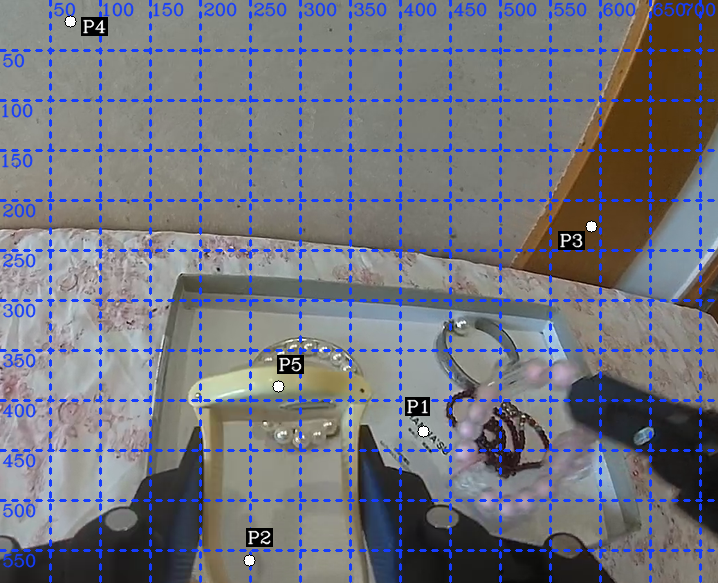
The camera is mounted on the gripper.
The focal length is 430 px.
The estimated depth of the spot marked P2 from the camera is 6.6 inches.
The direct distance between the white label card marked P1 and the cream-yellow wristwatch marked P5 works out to 6.7 inches.
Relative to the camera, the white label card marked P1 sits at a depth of 9.8 inches.
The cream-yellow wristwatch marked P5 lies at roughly 3.9 inches from the camera.
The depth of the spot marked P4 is 7.4 inches.
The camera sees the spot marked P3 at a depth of 15.3 inches.
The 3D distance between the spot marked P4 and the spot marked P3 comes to 18.7 inches.
